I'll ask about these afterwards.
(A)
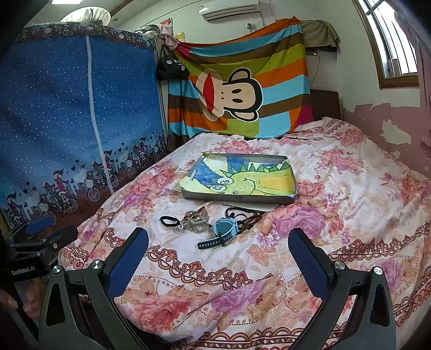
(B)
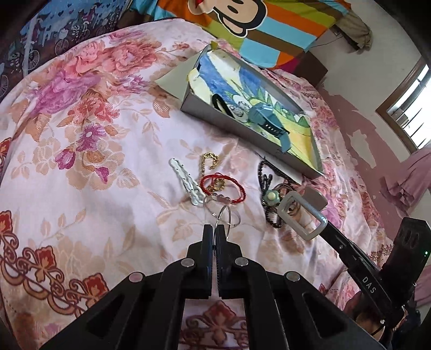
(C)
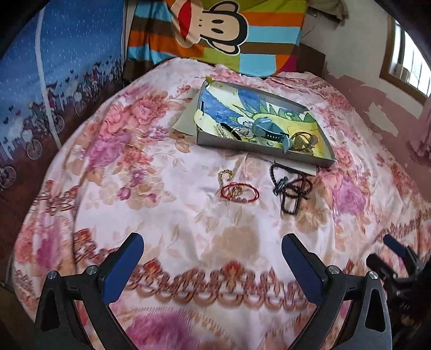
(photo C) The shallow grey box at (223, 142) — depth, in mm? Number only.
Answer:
302
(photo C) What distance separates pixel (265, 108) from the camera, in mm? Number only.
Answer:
430
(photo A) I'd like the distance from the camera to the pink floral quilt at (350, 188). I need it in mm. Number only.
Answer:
400
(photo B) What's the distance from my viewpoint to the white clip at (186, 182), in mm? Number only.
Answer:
175
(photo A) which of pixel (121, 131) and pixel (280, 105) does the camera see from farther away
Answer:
pixel (280, 105)
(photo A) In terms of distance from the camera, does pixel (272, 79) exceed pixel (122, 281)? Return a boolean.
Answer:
true
